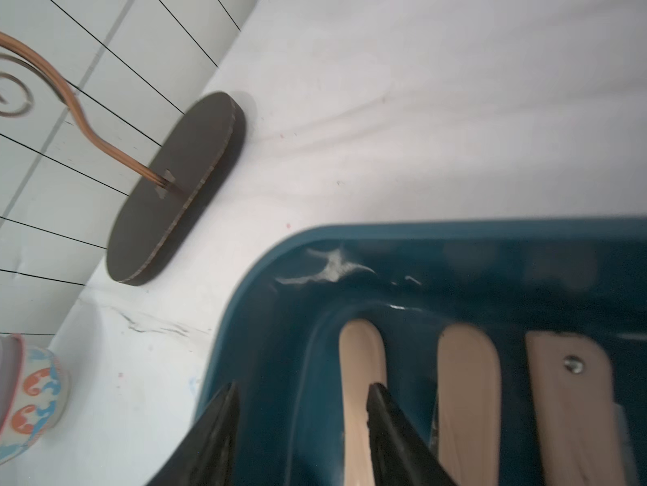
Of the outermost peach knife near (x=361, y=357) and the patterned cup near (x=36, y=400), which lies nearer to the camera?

outermost peach knife

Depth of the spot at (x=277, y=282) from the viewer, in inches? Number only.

4.9

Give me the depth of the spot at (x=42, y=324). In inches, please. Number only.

13.7

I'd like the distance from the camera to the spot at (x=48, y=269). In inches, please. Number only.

13.1

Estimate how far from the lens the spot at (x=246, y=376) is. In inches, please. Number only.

4.8

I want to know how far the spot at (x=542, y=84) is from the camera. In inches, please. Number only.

6.1

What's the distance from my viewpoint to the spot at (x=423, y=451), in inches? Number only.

2.7

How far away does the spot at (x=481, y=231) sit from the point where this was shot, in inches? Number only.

3.4

